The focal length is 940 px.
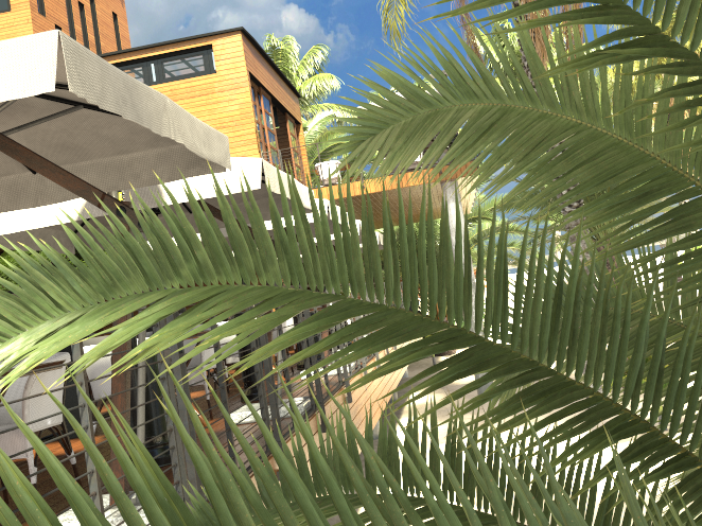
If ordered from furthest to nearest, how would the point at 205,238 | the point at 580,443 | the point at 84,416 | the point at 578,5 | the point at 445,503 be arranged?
1. the point at 578,5
2. the point at 84,416
3. the point at 205,238
4. the point at 580,443
5. the point at 445,503

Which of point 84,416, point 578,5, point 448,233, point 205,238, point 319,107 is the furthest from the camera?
point 319,107

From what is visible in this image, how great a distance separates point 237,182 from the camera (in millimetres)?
6467

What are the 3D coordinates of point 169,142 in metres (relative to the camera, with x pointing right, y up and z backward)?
(-1.07, 0.70, -5.45)

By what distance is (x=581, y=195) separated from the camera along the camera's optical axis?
226cm

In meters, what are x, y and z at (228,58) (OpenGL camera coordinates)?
(-2.73, 4.54, -20.60)

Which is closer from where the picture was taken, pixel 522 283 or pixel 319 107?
pixel 522 283

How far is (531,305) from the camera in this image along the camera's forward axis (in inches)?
69.0

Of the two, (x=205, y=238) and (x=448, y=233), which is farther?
(x=205, y=238)

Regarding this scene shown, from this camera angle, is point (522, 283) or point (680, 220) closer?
point (522, 283)

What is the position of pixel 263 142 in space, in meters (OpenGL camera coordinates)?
(-2.06, 2.84, -21.97)

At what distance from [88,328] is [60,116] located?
10.7ft

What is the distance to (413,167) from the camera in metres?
22.3

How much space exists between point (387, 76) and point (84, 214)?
13.5ft

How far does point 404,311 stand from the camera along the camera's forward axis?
1788 millimetres

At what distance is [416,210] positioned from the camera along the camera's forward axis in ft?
88.7

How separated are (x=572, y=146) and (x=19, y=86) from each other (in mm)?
1846

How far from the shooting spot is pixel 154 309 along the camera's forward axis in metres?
1.82

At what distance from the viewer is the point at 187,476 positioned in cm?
397

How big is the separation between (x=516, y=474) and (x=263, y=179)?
289 inches

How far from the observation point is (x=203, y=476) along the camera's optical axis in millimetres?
978

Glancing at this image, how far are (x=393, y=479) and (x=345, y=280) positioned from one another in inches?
31.1

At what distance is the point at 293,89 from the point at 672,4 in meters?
26.3
